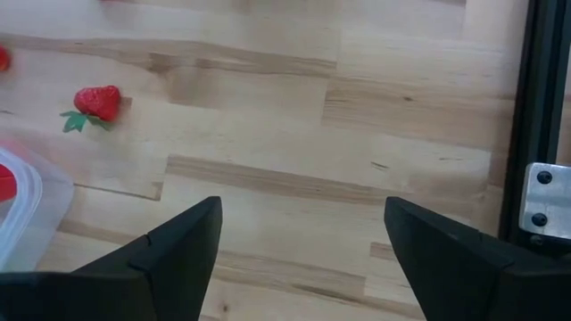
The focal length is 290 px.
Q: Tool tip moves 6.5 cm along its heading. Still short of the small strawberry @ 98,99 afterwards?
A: Yes.
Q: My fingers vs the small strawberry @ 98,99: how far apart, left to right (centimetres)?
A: 16.7 cm to the left.
